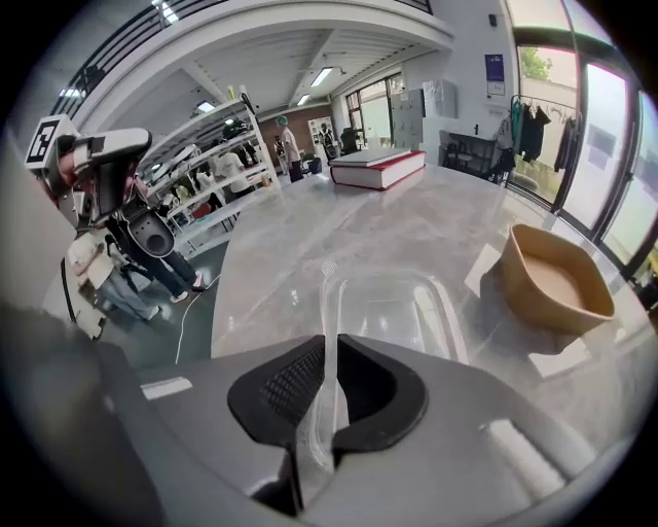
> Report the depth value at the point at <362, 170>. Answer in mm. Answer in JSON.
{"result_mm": 329}
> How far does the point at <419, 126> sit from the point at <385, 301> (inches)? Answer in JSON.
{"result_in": 141.9}
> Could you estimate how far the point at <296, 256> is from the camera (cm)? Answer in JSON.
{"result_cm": 22.3}
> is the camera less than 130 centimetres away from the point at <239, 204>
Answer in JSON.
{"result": false}
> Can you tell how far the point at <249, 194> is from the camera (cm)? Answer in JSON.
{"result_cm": 219.9}
